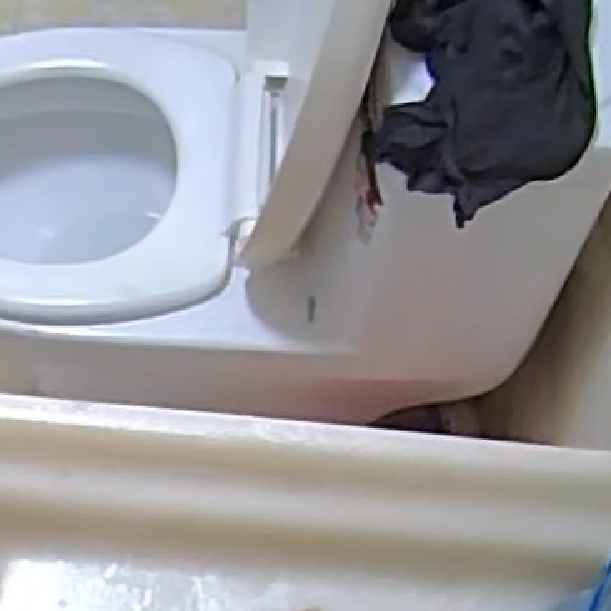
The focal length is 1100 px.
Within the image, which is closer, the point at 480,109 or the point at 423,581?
the point at 423,581

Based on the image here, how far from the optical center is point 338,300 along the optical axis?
1.05 m

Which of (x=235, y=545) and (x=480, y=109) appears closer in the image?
(x=235, y=545)

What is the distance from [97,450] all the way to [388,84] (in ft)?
1.50

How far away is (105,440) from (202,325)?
1.904 ft

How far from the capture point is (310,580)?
49.3 cm

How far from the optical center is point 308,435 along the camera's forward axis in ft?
1.57

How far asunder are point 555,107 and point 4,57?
2.091 ft

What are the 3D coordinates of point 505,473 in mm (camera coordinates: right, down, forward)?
(86, 73, 485)

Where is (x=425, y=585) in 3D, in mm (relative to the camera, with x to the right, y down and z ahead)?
(54, 126, 495)

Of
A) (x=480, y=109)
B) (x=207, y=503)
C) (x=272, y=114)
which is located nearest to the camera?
(x=207, y=503)

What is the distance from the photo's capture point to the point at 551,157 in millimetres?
806

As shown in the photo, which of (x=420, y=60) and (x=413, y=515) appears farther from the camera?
(x=420, y=60)

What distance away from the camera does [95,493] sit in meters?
0.48

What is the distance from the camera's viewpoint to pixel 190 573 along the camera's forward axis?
0.49 metres

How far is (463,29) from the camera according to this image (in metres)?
0.81

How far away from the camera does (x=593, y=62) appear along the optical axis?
844mm

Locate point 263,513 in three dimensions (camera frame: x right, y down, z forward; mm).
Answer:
(-18, 92, 485)

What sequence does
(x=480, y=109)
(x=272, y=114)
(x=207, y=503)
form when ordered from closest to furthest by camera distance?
(x=207, y=503)
(x=480, y=109)
(x=272, y=114)

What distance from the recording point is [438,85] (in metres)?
0.81

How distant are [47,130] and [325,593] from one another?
876mm

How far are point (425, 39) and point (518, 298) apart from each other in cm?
28.6

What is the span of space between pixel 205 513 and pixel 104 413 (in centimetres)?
6.4
